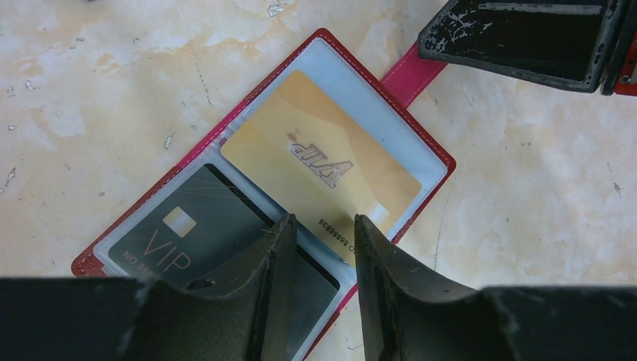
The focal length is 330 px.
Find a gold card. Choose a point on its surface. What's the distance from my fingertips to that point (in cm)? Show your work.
Where the fingertips would meet: pixel (323, 222), depth ≈ 14.9 cm
Gold card: pixel (299, 148), depth ≈ 15.7 cm
Forward = object depth − fingertip depth = 15.7 − 14.9 = 0.8 cm
Right of the fingertips ≈ -1.2 cm
Down from the fingertips ≈ -3.5 cm
Distance = √(forward² + right² + down²) = √(0.8² + (-1.2)² + (-3.5)²) = 3.8 cm
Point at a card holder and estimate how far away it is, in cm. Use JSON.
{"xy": [321, 59], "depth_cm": 16.8}
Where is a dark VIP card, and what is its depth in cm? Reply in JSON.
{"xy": [206, 222], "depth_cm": 14.1}
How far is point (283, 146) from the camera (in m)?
0.155
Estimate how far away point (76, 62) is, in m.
0.141
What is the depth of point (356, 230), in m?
0.142
